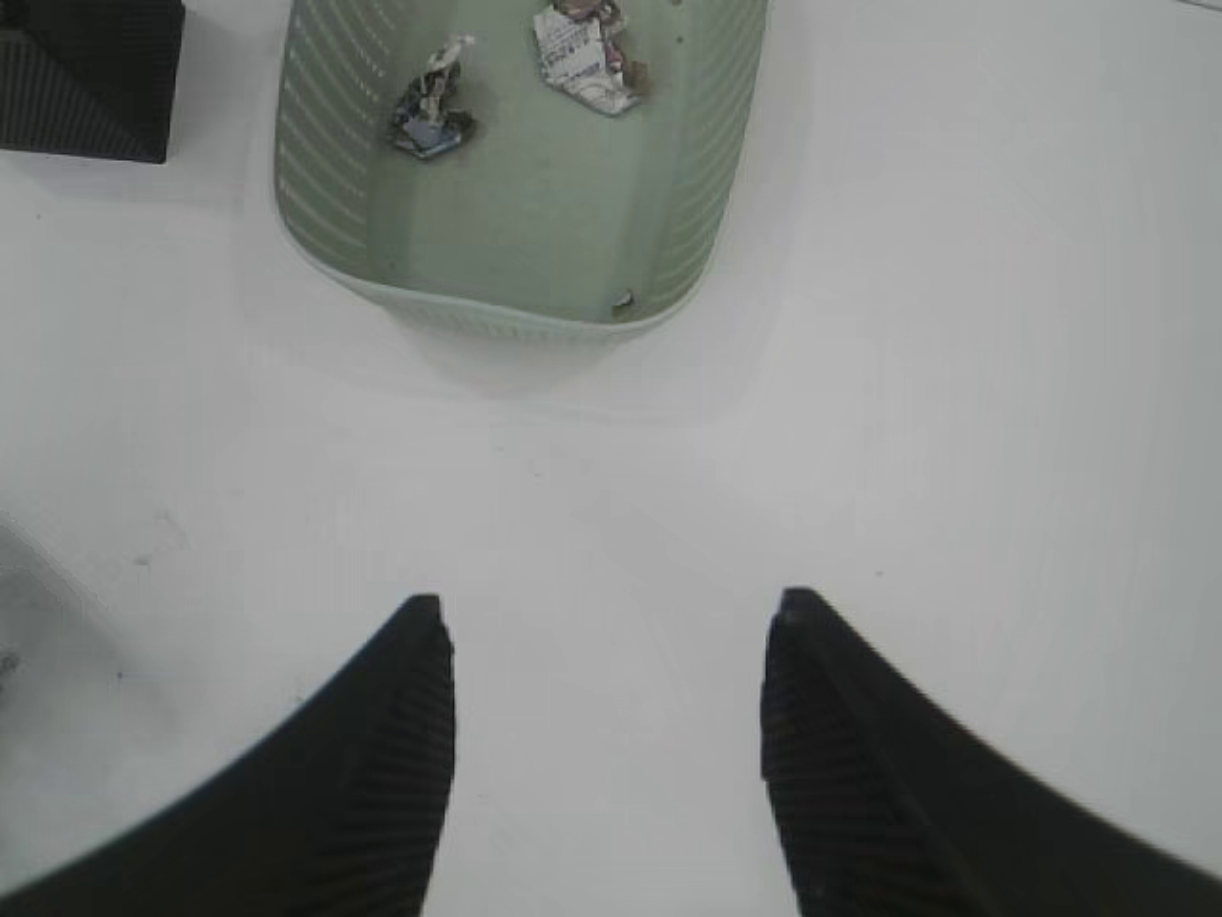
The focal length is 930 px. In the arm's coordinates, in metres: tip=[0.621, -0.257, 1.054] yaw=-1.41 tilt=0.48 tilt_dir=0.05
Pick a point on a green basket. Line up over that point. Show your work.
Green basket: at (688, 213)
Spot straight below the gripper: (555, 514)
Offset right in the image ≈ 0.056 m
Offset up in the image ≈ 0.125 m
Image right, in the arm's axes = (cos(yaw), sin(yaw)) = (cos(-1.41), sin(-1.41)) = (0.160, -0.987)
Image up, in the arm's axes = (-sin(yaw), cos(yaw)) = (0.987, 0.160)
Move = offset right × image right + offset up × image up = 0.056 × (0.160, -0.987) + 0.125 × (0.987, 0.160) = (0.132, -0.035) m
Goal = tip + move = (0.621, -0.257) + (0.132, -0.035) = (0.753, -0.292) m
Length of the move = √(0.132² + (-0.035)²) = 0.137 m
Lined up already (within 0.02 m)? 0.137 ≥ 0.02, so no
